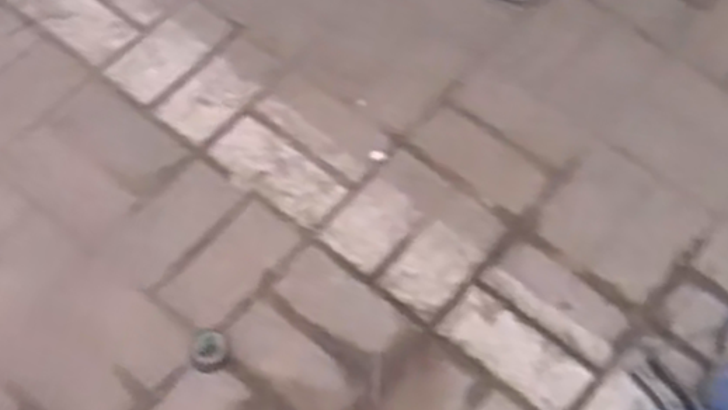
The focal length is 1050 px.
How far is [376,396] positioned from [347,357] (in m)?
0.062

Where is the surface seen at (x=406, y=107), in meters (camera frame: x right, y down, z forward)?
(0.058, -0.135, 1.470)

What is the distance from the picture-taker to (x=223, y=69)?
147.9 centimetres

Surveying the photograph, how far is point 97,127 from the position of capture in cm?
141.3

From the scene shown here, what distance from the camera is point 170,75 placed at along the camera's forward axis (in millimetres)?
1463

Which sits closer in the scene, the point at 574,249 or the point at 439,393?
the point at 439,393

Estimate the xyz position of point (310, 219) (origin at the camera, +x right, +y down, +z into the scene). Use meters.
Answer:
(-0.071, 0.019, 1.385)

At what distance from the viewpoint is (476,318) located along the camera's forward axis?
1.330 metres

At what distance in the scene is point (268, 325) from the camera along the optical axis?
4.275ft

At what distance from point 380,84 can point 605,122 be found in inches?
12.50

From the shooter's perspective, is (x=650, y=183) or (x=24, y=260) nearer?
(x=24, y=260)

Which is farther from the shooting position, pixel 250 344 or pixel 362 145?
pixel 362 145

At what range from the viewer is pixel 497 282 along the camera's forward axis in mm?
1354

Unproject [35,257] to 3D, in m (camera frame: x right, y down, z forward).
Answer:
(-0.422, 0.068, 1.328)

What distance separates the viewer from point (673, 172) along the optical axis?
57.78 inches

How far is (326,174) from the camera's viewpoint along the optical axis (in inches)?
55.65

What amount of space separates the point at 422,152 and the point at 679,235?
1.150 ft

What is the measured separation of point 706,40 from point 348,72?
21.34 inches

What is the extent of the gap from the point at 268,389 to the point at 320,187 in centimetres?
29.1

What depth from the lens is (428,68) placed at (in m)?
1.506

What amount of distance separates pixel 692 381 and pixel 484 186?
0.356m
